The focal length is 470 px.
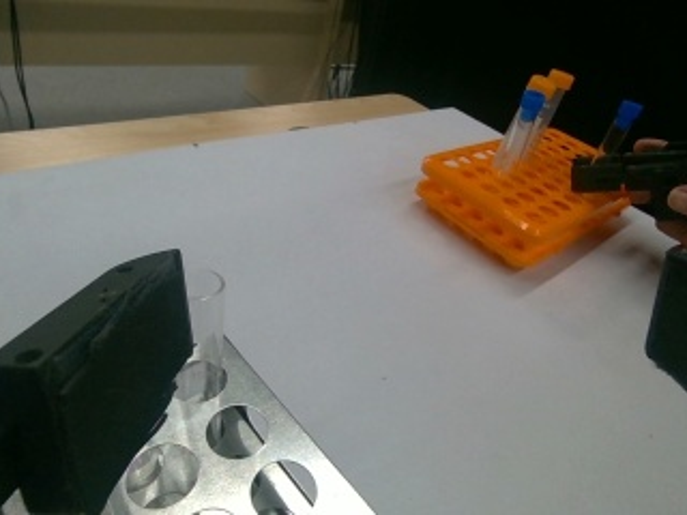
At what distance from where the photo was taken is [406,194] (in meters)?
0.438

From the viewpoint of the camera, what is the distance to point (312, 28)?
68.89 inches

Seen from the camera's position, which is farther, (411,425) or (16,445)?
(411,425)

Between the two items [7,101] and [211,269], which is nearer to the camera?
[211,269]

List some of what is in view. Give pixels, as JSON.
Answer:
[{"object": "clear uncapped tube", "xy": [205, 312]}]

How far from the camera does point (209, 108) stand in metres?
2.058

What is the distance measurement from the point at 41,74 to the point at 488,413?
182.0 cm

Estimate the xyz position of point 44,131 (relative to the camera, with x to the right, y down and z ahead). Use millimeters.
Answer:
(-270, -114, 432)

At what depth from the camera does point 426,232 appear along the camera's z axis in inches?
15.45

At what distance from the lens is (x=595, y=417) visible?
270 mm

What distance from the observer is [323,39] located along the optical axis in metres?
1.804

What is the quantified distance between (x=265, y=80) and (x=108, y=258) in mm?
2045

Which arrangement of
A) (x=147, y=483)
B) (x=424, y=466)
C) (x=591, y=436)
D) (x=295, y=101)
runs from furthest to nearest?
(x=295, y=101)
(x=591, y=436)
(x=424, y=466)
(x=147, y=483)

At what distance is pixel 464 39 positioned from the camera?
4.370ft

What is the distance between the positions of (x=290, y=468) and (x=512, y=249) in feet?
0.896

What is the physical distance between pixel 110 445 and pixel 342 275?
264 millimetres

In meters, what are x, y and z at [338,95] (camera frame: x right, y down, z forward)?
(-0.019, -0.668, 1.917)

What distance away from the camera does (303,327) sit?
28.2 centimetres
